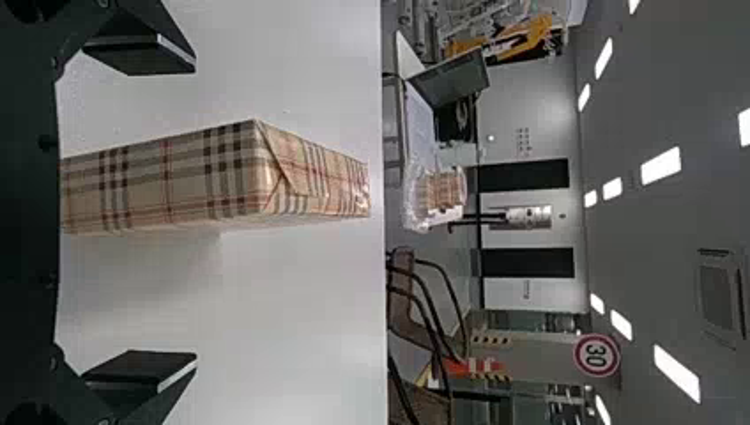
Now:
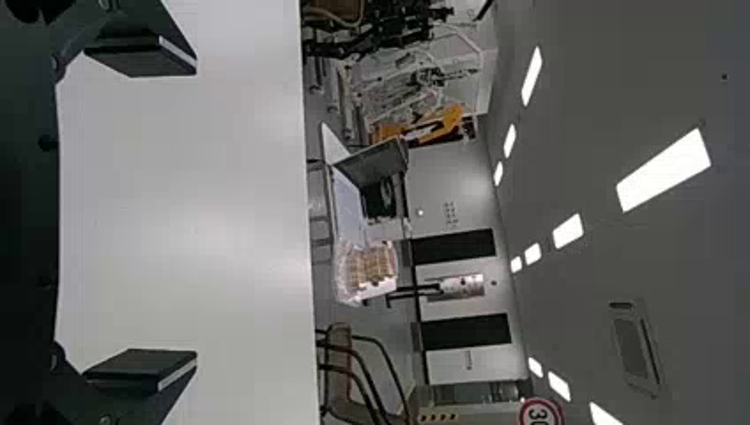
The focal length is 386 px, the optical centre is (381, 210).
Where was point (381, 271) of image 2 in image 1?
[451, 198]
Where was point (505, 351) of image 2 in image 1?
[566, 285]
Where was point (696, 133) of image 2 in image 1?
out of view
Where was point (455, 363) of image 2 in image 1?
[512, 291]
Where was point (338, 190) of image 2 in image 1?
[411, 109]
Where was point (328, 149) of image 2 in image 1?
[402, 62]
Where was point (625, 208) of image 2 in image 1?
[743, 142]
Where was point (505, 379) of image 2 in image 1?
[562, 312]
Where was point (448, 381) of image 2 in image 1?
[503, 307]
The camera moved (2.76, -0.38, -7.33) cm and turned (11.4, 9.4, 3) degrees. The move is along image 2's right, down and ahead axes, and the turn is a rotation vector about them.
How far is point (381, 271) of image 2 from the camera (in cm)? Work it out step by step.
Match in image 1: (451, 198)
Lens distortion: small
Without the rotation = (451, 198) rotated by (-11.4, -9.4, -3) degrees = (389, 273)
Disparity in x = 389 − 381 = 8 px, too small to triangulate
Depth ≈ 135.3 cm
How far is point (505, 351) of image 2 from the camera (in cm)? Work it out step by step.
Match in image 1: (566, 285)
Lens distortion: small
Without the rotation = (566, 285) rotated by (-11.4, -9.4, -3) degrees = (507, 353)
Disparity in x = 507 − 505 = 2 px, too small to triangulate
Depth ≈ 865.3 cm
